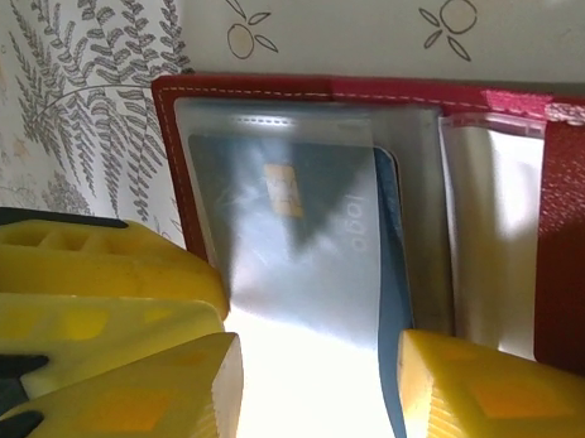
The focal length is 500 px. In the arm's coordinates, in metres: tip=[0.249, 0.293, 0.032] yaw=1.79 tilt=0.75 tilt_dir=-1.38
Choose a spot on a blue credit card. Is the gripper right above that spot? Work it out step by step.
Blue credit card: at (302, 216)
Where the gripper would land: (357, 324)
Error right in the image: about -0.012 m
Error up in the image: about 0.022 m
Image right, in the arm's axes = (cos(yaw), sin(yaw)) = (cos(1.79), sin(1.79)) = (-0.217, 0.976)
Image up, in the arm's axes = (-sin(yaw), cos(yaw)) = (-0.976, -0.217)
Move = error right * image right + error up * image up = -0.012 * (-0.217, 0.976) + 0.022 * (-0.976, -0.217) = (-0.019, -0.016) m
Target = tip + move = (0.249, 0.293) + (-0.019, -0.016) = (0.230, 0.277) m
Distance to move = sqrt((-0.019)^2 + (-0.016)^2) = 0.025 m
Lined up (within 0.02 m)? 0.025 >= 0.02, so no
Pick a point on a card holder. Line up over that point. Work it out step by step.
Card holder: at (580, 203)
Where the gripper would land: (357, 324)
Error right in the image: about 0.034 m
Error up in the image: about 0.038 m
Image right, in the arm's axes = (cos(yaw), sin(yaw)) = (cos(1.79), sin(1.79)) = (-0.217, 0.976)
Image up, in the arm's axes = (-sin(yaw), cos(yaw)) = (-0.976, -0.217)
Move = error right * image right + error up * image up = 0.034 * (-0.217, 0.976) + 0.038 * (-0.976, -0.217) = (-0.044, 0.025) m
Target = tip + move = (0.249, 0.293) + (-0.044, 0.025) = (0.205, 0.318) m
Distance to move = sqrt((-0.044)^2 + 0.025^2) = 0.051 m
Lined up before the move (within 0.02 m)? 0.051 >= 0.02, so no
